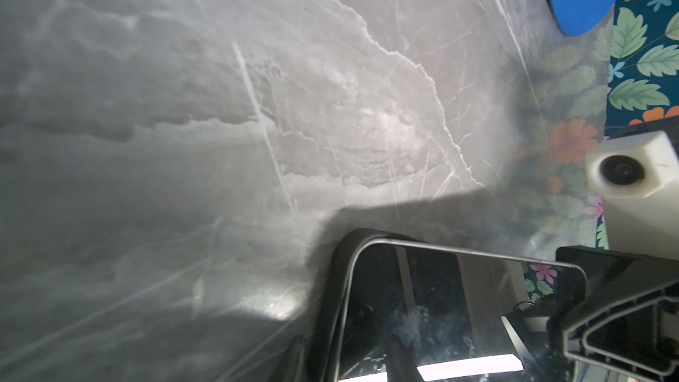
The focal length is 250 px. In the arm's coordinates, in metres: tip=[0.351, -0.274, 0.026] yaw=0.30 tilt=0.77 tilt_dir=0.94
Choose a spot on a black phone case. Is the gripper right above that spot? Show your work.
Black phone case: at (330, 330)
Where the gripper would land: (343, 351)
Offset right in the image ≈ -0.003 m
Offset up in the image ≈ 0.007 m
Image right, in the arm's axes = (cos(yaw), sin(yaw)) = (cos(0.30), sin(0.30)) = (0.955, 0.296)
Image up, in the arm's axes = (-sin(yaw), cos(yaw)) = (-0.296, 0.955)
Move = offset right × image right + offset up × image up = -0.003 × (0.955, 0.296) + 0.007 × (-0.296, 0.955) = (-0.005, 0.006) m
New position = tip + move = (0.351, -0.274) + (-0.005, 0.006) = (0.346, -0.268) m
Length of the move = √((-0.005)² + 0.006²) = 0.008 m
Lined up (within 0.02 m)? 0.008 < 0.02, so yes
